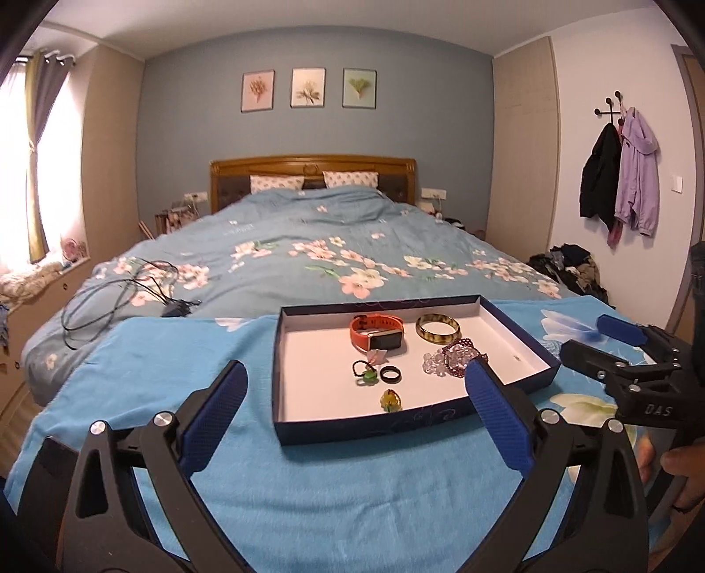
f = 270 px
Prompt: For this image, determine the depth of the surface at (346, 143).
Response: 83.4 inches.

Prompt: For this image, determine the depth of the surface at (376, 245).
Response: 42.4 inches.

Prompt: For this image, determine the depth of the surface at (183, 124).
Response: 71.2 inches.

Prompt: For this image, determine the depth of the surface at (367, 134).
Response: 83.0 inches.

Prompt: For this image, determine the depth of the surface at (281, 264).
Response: 25.7 inches.

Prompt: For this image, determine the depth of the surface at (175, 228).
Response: 76.2 inches.

